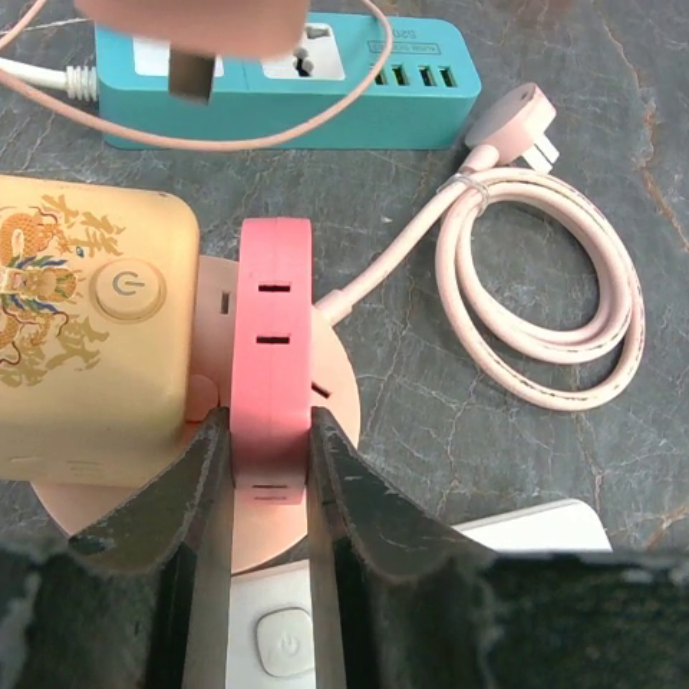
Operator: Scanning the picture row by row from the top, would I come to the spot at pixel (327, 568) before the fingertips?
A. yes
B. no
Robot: B
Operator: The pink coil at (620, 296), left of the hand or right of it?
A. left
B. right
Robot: B
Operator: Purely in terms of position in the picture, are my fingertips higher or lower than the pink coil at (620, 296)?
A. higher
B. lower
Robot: B
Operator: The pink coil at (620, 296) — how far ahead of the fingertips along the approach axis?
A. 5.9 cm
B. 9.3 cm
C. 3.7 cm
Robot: B
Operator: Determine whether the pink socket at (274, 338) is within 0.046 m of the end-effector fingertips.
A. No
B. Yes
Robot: B
